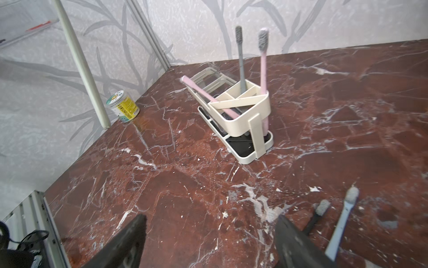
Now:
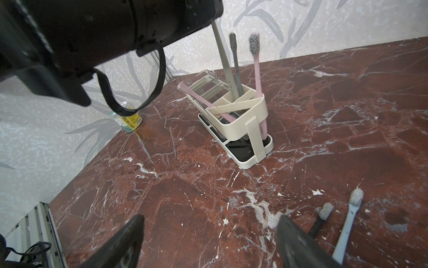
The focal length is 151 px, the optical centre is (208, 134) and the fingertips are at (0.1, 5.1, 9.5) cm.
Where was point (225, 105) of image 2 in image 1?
[228, 101]
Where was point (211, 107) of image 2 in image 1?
[213, 101]
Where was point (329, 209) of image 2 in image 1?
[325, 205]
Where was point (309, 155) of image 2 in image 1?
[308, 153]
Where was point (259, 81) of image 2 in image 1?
[264, 78]
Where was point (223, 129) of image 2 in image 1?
[226, 124]
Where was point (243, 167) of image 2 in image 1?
[243, 162]
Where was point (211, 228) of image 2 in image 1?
[210, 221]
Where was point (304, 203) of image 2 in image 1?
[302, 199]
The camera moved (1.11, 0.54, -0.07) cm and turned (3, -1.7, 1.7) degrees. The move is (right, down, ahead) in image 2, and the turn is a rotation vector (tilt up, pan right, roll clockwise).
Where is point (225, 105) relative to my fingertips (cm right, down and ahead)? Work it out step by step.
Same point in image 1: (228, 101)
Lens distortion: small
With the camera's turn undone = (228, 101) rotated by (-3, 1.7, -1.7) degrees = (231, 108)
Shift in x = 231 − 225 = 6 px, too small to triangulate
Depth ≈ 25.4 cm
Right of the camera ≈ 2.8 cm
Down from the camera ≈ -4.5 cm
Offset = (right, down, depth) − fingertips = (2.8, -4.5, 25.4) − (0.1, 5.1, 9.5) = (2.7, -9.6, 15.9) cm
Would the fingertips close on that exact spot? no
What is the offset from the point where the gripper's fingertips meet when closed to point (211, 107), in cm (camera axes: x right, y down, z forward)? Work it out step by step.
Same point in image 1: (213, 101)
Lens distortion: small
With the camera's turn undone = (213, 101) rotated by (-3, 1.7, -1.7) degrees = (217, 109)
Shift in x = 217 − 211 = 6 px, too small to triangulate
Depth ≈ 26.6 cm
Right of the camera ≈ 0.4 cm
Down from the camera ≈ -4.6 cm
Offset = (right, down, depth) − fingertips = (0.4, -4.6, 26.6) − (0.1, 5.1, 9.5) = (0.3, -9.7, 17.1) cm
Would the fingertips close on that exact spot? no
